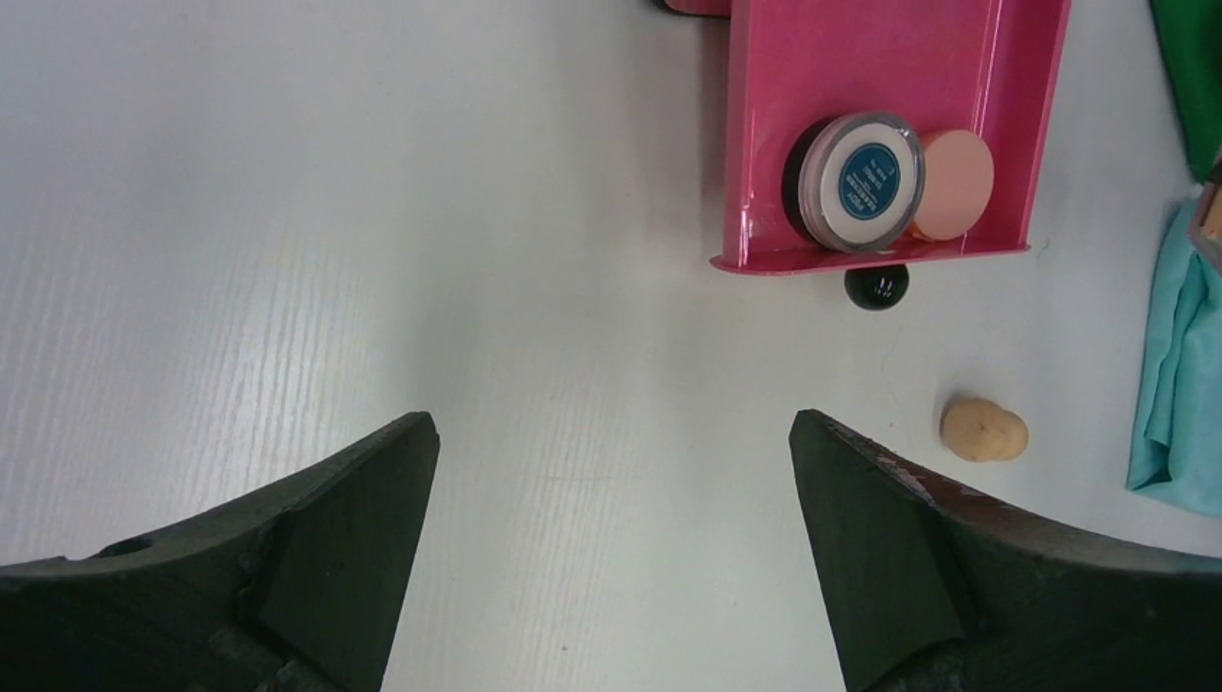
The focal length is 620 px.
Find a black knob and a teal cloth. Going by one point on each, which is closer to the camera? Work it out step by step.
Black knob: at (876, 287), depth ≈ 30.2 cm
Teal cloth: at (1178, 428), depth ≈ 44.4 cm
Depths: 30.2 < 44.4
Closer to the camera: black knob
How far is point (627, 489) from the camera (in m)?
0.324
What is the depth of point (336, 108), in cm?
27.1
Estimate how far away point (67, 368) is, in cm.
24.2
